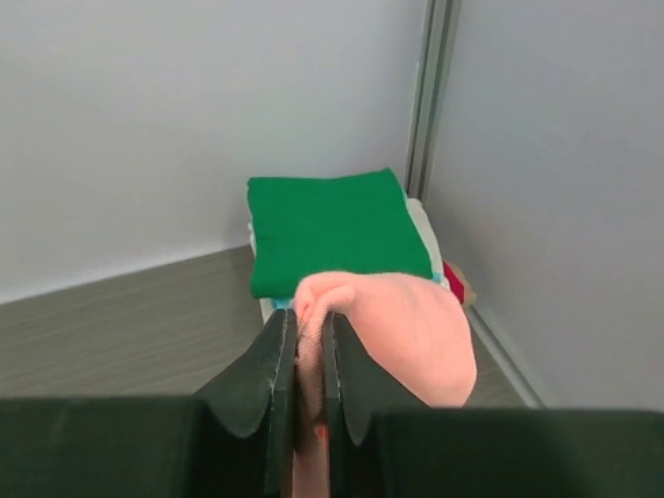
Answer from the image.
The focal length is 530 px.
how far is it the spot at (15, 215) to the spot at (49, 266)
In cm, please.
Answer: That's roughly 9.2 cm.
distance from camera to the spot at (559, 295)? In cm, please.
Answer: It's roughly 59.5 cm from the lens.
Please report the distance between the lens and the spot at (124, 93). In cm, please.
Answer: It's about 61.7 cm away.
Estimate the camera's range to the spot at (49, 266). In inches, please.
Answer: Estimated at 28.7 in.
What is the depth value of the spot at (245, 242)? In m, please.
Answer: Approximately 0.821 m.
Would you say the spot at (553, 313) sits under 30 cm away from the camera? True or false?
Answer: false
